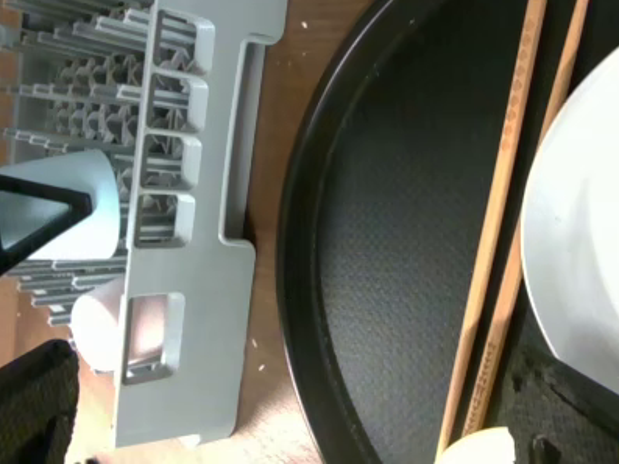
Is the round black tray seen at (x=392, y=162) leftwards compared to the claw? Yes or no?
No.
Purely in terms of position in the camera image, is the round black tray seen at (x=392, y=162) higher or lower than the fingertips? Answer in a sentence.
In the camera image, the round black tray seen at (x=392, y=162) appears higher than the fingertips.
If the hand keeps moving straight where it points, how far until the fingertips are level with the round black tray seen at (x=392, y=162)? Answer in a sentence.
The gripper's remaining advance to be level with the round black tray seen at (x=392, y=162) is 20.8 centimeters.
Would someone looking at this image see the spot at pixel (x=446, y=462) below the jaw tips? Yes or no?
Yes.
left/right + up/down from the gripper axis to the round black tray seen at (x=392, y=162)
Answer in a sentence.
The alignment correction needed for the round black tray seen at (x=392, y=162) in the tool frame is 6.0 centimeters to the right and 4.3 centimeters down.
